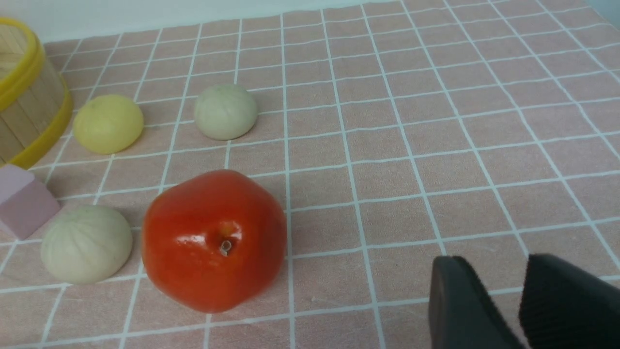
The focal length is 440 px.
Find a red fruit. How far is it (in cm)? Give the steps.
Position in the image: (212, 240)
Edge pixels: (148, 275), (281, 208)
Span in the image = √((281 − 148)² + (275 − 208)²) = 149 px
Actual span ≈ 7.7 cm
Distance = focal length × actual span ÷ span in the image = 440 × 7.7 ÷ 149 = 22.7 cm
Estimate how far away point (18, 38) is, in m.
0.411
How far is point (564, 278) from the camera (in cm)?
9.9
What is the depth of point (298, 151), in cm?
35.4
